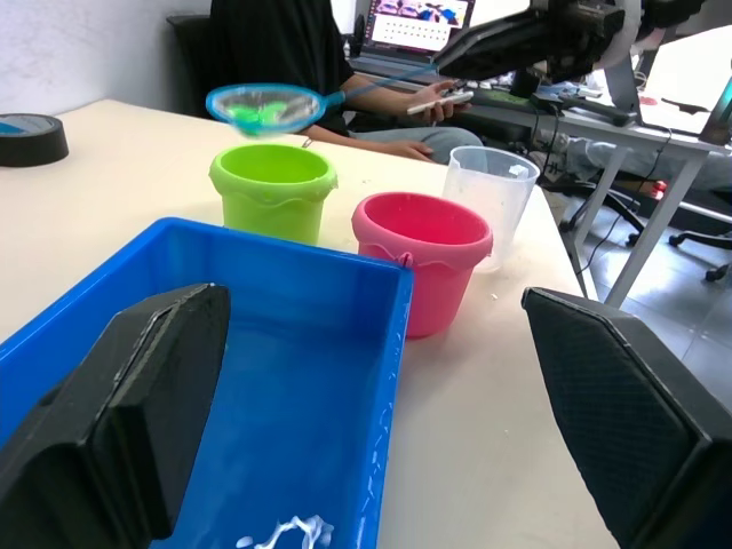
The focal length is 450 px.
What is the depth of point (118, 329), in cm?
6.9
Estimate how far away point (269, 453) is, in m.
0.25
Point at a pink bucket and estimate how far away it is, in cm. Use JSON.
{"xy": [438, 248], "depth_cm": 30.7}
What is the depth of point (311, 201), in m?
0.38
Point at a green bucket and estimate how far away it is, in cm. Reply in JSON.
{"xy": [272, 188], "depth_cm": 35.8}
